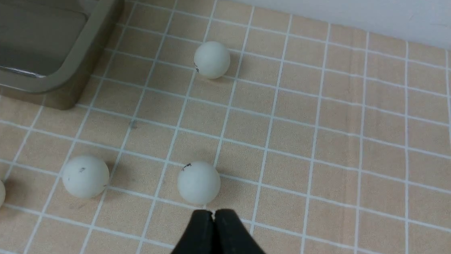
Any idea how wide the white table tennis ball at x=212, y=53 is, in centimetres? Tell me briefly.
Best guess: 3.9 centimeters.
